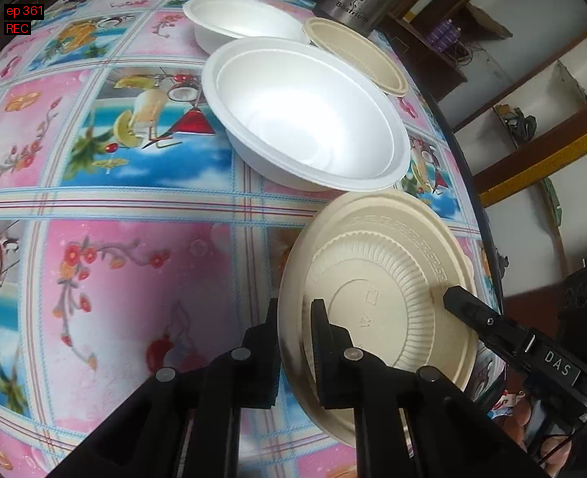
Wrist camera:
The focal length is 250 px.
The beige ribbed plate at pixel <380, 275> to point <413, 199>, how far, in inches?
2.2 inches

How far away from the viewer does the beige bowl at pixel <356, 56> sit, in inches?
10.7 inches

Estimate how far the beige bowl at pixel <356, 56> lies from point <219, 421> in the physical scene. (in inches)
15.3 inches

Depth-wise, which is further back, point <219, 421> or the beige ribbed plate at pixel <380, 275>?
The beige ribbed plate at pixel <380, 275>

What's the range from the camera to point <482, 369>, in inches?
8.1 inches

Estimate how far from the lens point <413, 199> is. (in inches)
5.5 inches

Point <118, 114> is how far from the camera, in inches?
5.3 inches

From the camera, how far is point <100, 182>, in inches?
4.7 inches

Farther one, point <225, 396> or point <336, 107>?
Point <336, 107>

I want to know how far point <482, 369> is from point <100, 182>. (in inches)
16.2 inches

